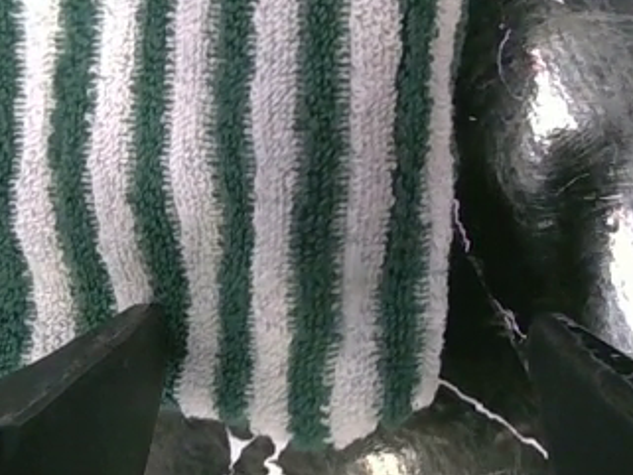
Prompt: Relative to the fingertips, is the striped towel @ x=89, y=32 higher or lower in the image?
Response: The striped towel @ x=89, y=32 is higher in the image.

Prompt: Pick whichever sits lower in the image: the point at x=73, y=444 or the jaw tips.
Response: In the image, the point at x=73, y=444 appears lower than the jaw tips.

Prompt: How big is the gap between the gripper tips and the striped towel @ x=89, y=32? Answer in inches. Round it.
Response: I'd put it at 3 inches.

